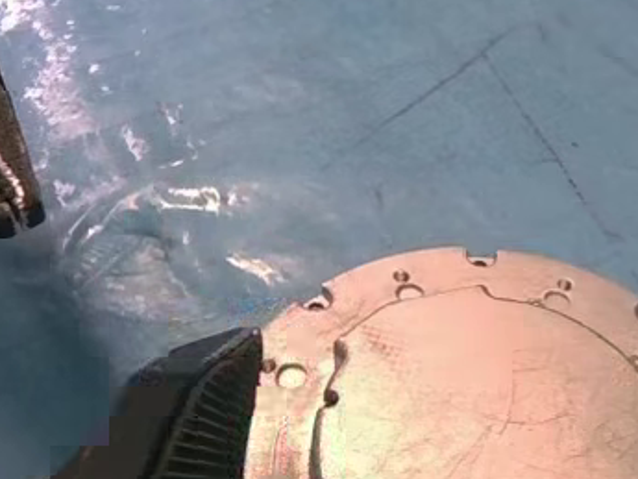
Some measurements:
Find the depth of the spot at [10, 122]. I need it in centimetres. Reply in plain English.
Answer: The camera's distance to the spot at [10, 122] comes out to 11.5 centimeters.
Find the depth of the spot at [465, 418]. I need it in centimetres. Reply in plain English.
Answer: The camera's distance to the spot at [465, 418] comes out to 10.6 centimeters.
Find the depth of the spot at [448, 185]. I need it in centimetres. Reply in plain English.
Answer: The camera's distance to the spot at [448, 185] comes out to 22.2 centimeters.
Find the depth of the spot at [341, 309]. I need it in centimetres. Reply in plain English.
Answer: The camera's distance to the spot at [341, 309] comes out to 13.2 centimeters.
Find the depth of the spot at [331, 413]. I need it in centimetres. Reply in plain English.
Answer: The camera's distance to the spot at [331, 413] comes out to 11.1 centimeters.
Find the depth of the spot at [478, 439]. I need it in centimetres. Reply in plain English.
Answer: The camera's distance to the spot at [478, 439] comes out to 10.3 centimeters.
At what distance from the camera does the spot at [104, 213] appear? I need it in centimetres. Reply in plain English.
Answer: Seen from the camera, the spot at [104, 213] lies at a depth of 22.2 centimeters.
I'd like to know the distance between the spot at [10, 122] and the spot at [448, 185]. I need it in centimetres. Reply in plain English.
Answer: The spot at [10, 122] and the spot at [448, 185] sit about 13.7 centimeters from each other.
